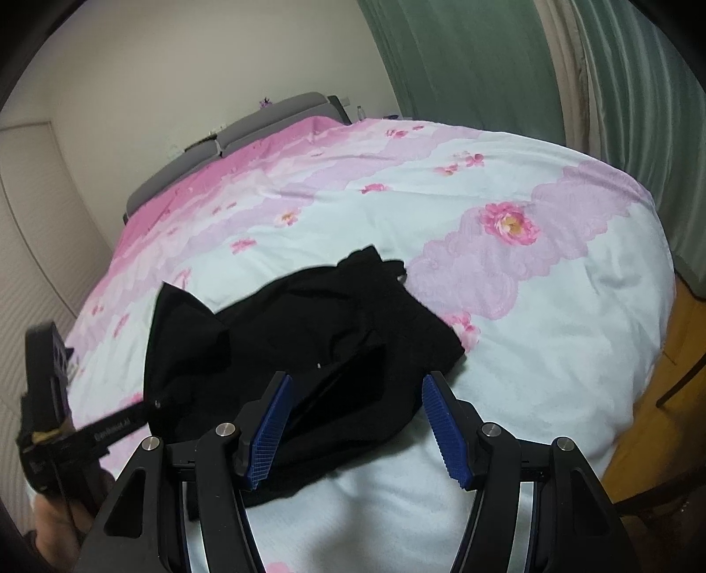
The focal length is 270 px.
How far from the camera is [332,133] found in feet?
3.361

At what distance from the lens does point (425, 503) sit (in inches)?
5.11

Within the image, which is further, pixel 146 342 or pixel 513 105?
pixel 513 105

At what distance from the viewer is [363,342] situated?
9.34 inches

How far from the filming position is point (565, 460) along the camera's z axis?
5.5 cm

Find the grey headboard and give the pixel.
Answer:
[265,124]

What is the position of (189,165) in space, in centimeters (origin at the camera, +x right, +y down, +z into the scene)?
(-121.0, -100.3, 150.6)

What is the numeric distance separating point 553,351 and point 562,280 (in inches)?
3.75

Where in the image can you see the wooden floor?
(634, 448)

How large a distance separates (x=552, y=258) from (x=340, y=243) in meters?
0.279

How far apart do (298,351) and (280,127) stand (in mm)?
1880

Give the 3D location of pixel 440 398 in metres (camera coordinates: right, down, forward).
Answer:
(0.033, 0.037, 0.097)

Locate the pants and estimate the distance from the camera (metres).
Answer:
[287, 326], 0.282 metres

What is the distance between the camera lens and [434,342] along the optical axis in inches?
8.30

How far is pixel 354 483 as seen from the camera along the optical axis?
5.97 inches

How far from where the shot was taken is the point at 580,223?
0.856 ft

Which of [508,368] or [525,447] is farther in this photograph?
[508,368]

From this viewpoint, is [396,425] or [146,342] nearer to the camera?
[396,425]

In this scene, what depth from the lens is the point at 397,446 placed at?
167mm

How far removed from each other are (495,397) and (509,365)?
3.1 cm
